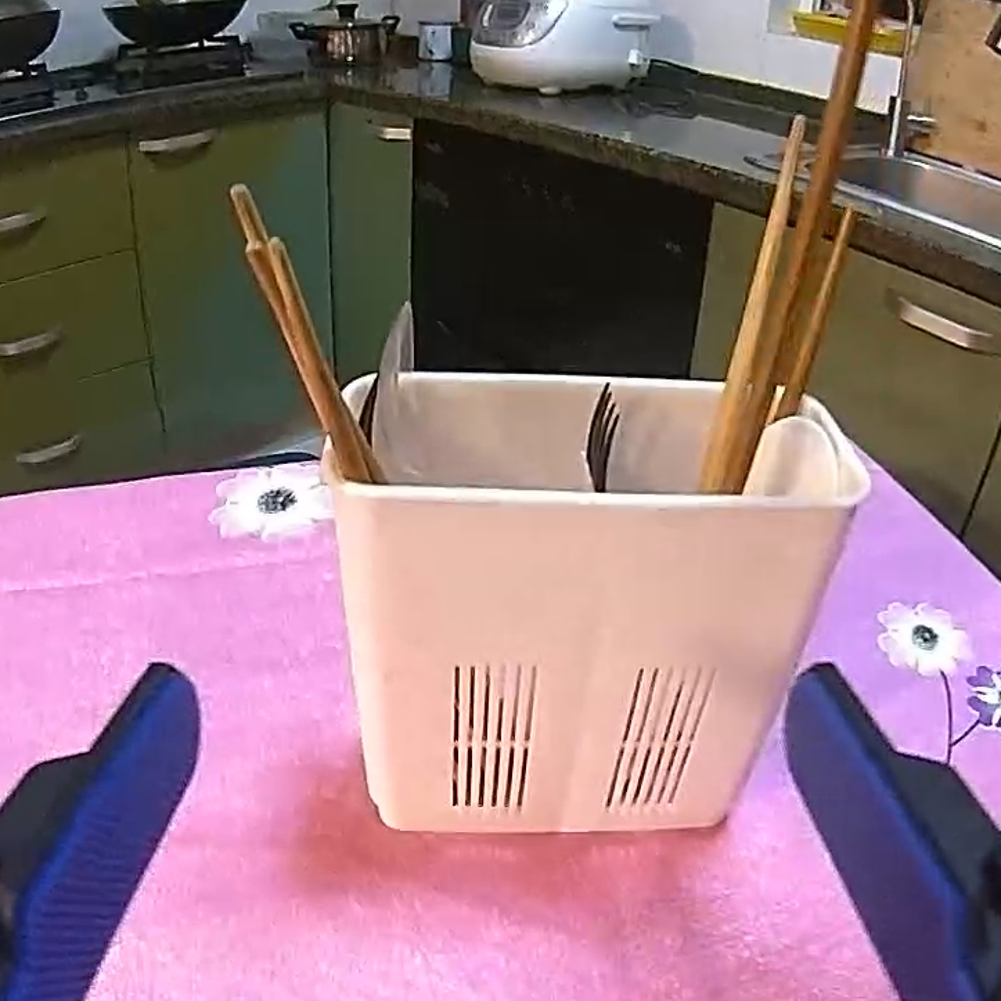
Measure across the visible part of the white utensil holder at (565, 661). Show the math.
Physical size ≈ 13.2 cm
Edges: (344, 601), (815, 611)
Apparent size = √((815 − 344)² + (611 − 601)²) = 471 px
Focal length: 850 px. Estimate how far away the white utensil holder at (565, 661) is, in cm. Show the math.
Depth = focal length × physical size / apparent size = 850 × 13.2 / 471 = 23.8 cm
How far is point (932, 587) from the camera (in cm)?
41.7
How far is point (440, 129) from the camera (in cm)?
129.4
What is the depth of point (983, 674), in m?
0.36
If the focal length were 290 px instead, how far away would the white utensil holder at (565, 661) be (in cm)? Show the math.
Depth = focal length × physical size / apparent size = 290 × 13.2 / 471 = 8.1 cm
